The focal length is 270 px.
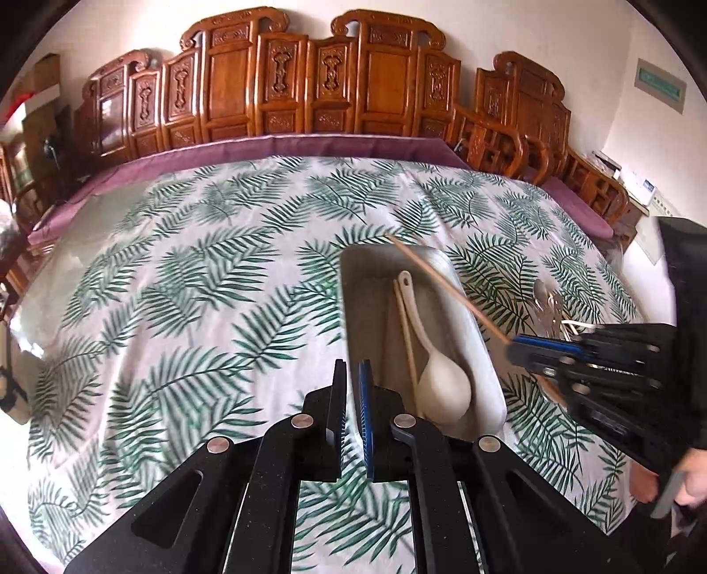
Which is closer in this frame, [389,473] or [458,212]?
[389,473]

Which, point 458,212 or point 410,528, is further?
point 458,212

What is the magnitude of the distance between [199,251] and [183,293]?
0.08m

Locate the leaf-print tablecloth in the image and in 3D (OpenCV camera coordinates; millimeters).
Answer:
(199, 287), at (-189, -16, 297)

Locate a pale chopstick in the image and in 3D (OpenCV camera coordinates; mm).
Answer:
(407,336), at (55, 37, 274)

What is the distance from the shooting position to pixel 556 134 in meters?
1.03

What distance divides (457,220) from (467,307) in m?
0.25

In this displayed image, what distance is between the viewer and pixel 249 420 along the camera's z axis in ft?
0.69

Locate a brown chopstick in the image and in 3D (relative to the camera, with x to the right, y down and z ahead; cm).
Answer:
[446,287], at (9.8, -1.4, 27.4)

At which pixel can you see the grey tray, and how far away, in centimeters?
[354,309], 29.5 centimeters

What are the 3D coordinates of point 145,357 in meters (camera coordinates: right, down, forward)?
(-0.227, 0.063, 0.229)

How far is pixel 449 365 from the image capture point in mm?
231

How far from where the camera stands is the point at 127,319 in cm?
25.5

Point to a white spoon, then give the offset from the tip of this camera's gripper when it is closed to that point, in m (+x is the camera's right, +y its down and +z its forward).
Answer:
[442, 380], offset (0.079, 0.035, 0.092)

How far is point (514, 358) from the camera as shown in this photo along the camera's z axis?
15.9 centimetres

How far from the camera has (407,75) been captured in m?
0.89

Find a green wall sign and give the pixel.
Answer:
[661,86]

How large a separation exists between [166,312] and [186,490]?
28.8cm

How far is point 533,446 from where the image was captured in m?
0.20

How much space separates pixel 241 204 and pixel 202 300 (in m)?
0.21

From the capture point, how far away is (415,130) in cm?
106.3

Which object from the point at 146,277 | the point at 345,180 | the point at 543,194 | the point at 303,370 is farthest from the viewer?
the point at 543,194

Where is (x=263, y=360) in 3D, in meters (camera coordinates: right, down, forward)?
(-0.087, 0.058, 0.249)
